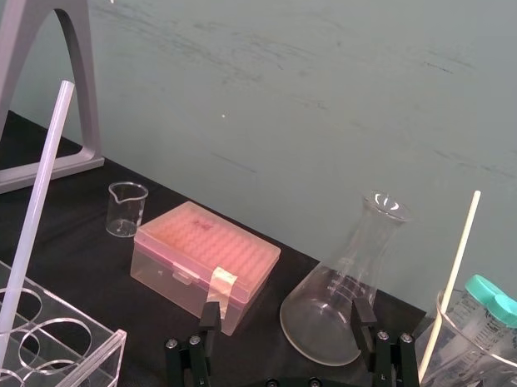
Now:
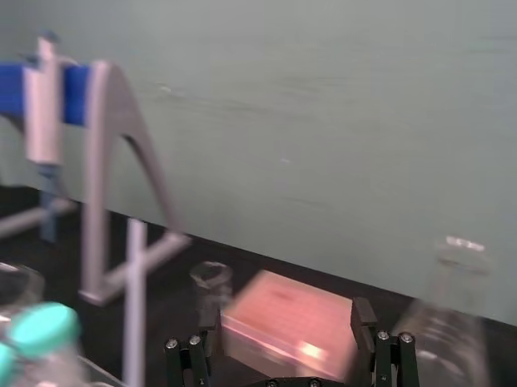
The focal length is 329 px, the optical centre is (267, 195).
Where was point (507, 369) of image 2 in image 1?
[382, 325]
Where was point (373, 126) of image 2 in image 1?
[317, 104]
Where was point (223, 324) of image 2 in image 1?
[134, 239]
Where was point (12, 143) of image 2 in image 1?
out of view
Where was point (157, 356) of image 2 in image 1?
[46, 263]
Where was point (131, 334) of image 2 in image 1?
[30, 210]
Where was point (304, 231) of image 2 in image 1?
[224, 192]
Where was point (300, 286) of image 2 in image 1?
[221, 221]
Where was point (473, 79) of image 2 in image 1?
[411, 85]
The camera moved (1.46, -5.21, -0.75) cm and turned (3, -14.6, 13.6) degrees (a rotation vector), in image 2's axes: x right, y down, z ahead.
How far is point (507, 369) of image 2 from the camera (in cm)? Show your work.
Match in image 1: (382, 325)
Lens distortion: small
Without the rotation = (382, 325) rotated by (-3, 14.6, -13.6) degrees = (528, 319)
Parallax in y = 319 − 369 = -50 px
Pixels from centre = 319 − 195 = 124 px
Depth = (focal length × move down − pixels from centre × move ahead) ÷ parallax = (329 × (-5.21) − 124 × (-0.75)) ÷ (-50) = (-1714.09 − (-93)) ÷ (-50) = -1621.09 ÷ (-50) = 32.4 cm
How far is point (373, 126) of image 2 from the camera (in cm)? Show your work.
Match in image 1: (317, 104)
Lens distortion: small
Without the rotation = (317, 104) rotated by (-3, 14.6, -13.6) degrees = (383, 97)
Parallax in y = 97 − 126 = -29 px
Pixels from centre = 97 − 195 = -98 px
Depth = (focal length × move down − pixels from centre × move ahead) ÷ parallax = (329 × (-5.21) − (-98) × (-0.75)) ÷ (-29) = (-1714.09 − 73.5) ÷ (-29) = -1787.59 ÷ (-29) = 61.6 cm
